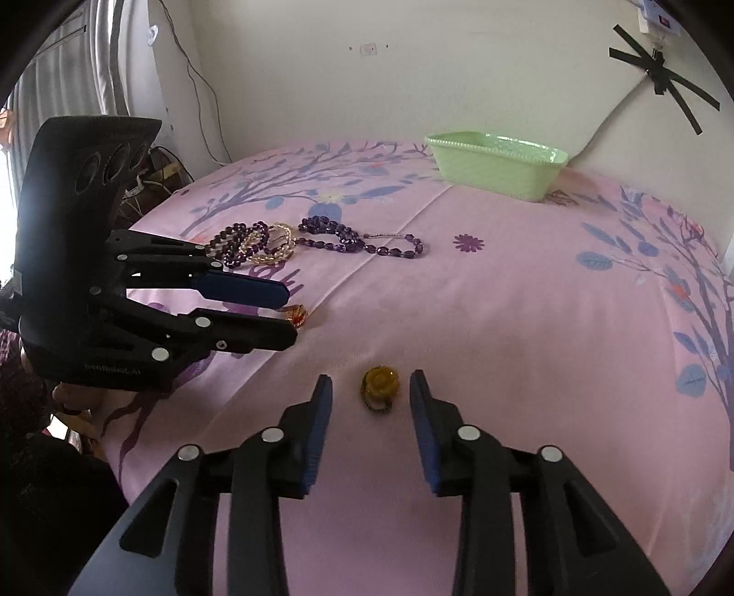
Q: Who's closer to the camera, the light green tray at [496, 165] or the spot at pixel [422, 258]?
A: spot at pixel [422, 258]
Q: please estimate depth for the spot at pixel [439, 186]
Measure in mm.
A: 298
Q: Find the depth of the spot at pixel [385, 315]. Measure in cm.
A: 16.4
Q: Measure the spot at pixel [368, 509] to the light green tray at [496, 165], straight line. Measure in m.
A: 0.317
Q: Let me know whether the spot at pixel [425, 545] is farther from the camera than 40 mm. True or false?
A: true
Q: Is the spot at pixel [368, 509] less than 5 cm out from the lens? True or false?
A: false
